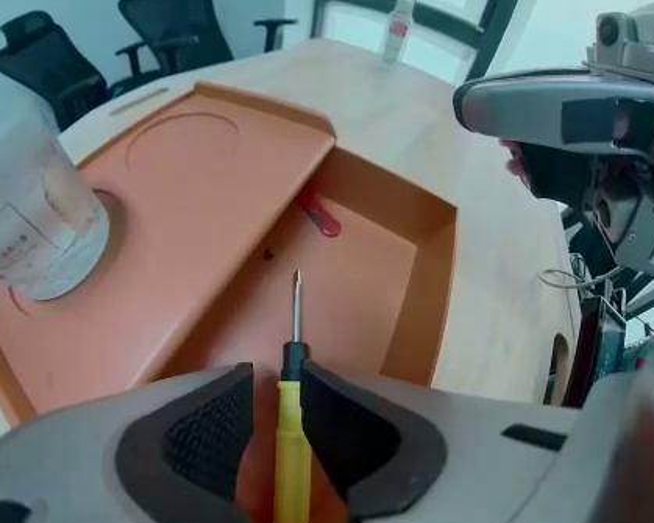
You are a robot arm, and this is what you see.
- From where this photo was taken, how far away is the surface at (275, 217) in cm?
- ~11.5 centimeters
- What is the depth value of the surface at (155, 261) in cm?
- ~8.5 centimeters
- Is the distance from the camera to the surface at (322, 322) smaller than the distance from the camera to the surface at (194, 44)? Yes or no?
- yes
